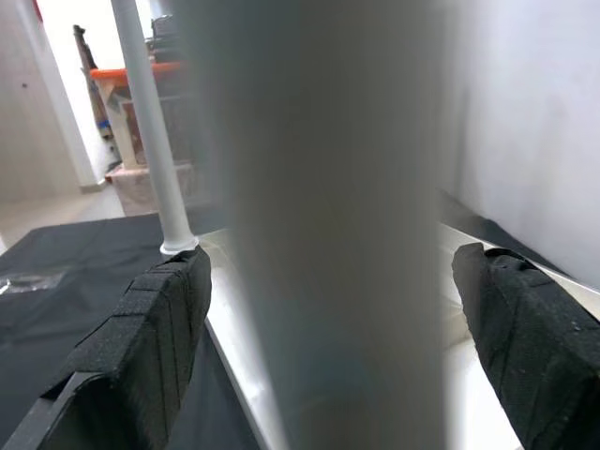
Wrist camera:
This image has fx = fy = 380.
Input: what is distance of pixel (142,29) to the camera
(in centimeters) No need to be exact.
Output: 45 centimeters
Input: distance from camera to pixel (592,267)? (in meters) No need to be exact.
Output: 0.45 meters
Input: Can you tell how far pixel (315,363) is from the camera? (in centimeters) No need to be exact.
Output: 8 centimeters
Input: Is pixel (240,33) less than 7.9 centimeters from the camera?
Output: nope
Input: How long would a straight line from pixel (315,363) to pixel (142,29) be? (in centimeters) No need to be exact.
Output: 49 centimeters
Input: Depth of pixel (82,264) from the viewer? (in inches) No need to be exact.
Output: 24 inches
